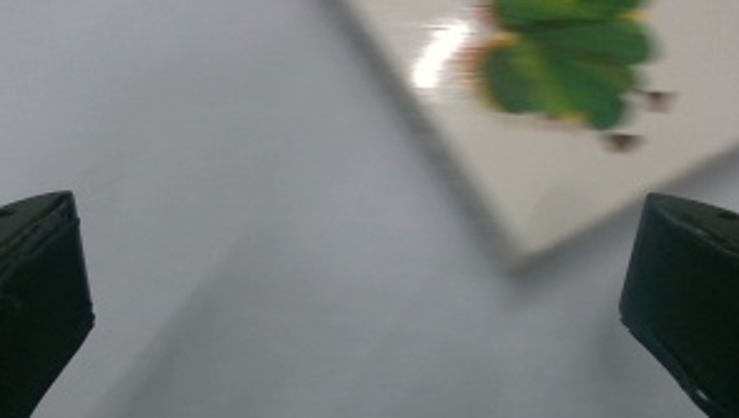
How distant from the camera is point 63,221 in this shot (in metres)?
0.074

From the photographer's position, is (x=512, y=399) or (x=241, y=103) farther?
(x=241, y=103)

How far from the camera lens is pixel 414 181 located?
132 mm

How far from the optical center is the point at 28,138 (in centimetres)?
13.4

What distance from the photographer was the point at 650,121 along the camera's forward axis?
139mm

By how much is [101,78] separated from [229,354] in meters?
0.082

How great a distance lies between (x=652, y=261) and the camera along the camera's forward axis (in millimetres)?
78

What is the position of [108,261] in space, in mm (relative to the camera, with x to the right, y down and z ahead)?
(-62, 12, 123)

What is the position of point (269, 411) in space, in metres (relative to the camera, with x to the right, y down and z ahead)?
(-0.021, 0.043, 0.113)

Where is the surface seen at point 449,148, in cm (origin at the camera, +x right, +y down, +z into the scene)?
(1.9, -1.5, 13.6)

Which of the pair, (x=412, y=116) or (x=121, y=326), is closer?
(x=121, y=326)

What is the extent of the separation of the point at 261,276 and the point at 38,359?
0.058 meters

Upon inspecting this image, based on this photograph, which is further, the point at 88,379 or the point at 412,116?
the point at 412,116

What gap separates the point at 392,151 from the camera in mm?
135

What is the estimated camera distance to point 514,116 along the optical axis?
0.139 m

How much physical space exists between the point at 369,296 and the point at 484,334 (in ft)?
0.086

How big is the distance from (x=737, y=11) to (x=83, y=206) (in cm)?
17.4

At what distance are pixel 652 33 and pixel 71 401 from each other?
16.7cm

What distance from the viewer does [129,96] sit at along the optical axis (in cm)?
13.9

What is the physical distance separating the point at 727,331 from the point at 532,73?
91mm

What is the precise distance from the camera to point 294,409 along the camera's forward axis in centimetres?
11.3
